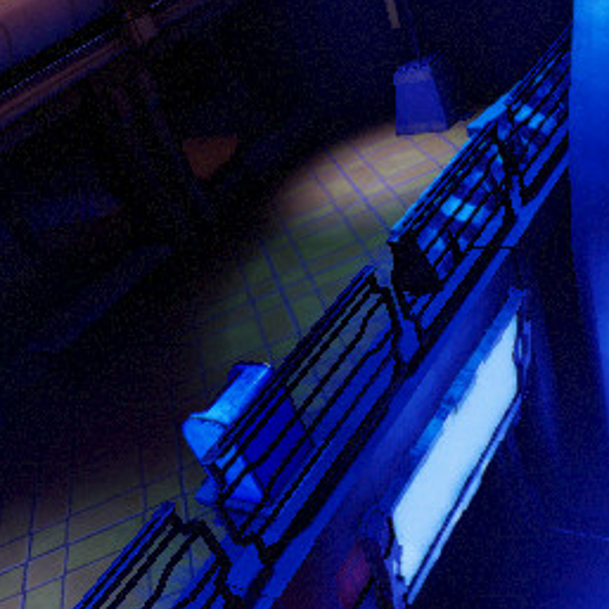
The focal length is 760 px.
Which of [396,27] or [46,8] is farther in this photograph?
[396,27]

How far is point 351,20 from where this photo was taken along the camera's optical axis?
50.3 ft

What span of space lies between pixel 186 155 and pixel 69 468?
6.57 m

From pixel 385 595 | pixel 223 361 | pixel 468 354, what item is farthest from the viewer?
pixel 223 361

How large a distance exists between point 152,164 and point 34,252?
2.39 metres

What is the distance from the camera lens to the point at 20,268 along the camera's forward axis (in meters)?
11.4

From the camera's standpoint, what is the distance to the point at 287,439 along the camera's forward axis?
7246 millimetres

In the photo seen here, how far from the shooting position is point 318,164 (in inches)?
577

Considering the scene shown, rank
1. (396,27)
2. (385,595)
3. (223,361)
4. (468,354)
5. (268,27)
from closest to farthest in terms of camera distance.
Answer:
(385,595) < (468,354) < (223,361) < (396,27) < (268,27)

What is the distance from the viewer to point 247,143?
14951 millimetres

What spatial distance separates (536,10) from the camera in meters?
13.9

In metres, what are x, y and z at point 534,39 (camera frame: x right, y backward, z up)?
(4.08, -14.13, 4.41)

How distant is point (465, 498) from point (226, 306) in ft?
15.4

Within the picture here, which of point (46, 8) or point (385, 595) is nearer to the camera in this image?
point (385, 595)

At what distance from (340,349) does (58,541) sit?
12.5ft

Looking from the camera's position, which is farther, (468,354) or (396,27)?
(396,27)

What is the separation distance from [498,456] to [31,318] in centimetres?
701

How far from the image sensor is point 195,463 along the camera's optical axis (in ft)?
27.1

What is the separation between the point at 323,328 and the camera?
21.3ft

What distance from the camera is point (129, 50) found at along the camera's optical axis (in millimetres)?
11826

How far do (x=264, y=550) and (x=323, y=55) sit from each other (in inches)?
477

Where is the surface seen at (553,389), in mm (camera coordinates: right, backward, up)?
(3542, -10432, -1249)

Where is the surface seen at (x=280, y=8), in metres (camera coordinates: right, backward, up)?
(-0.32, -15.55, 5.19)
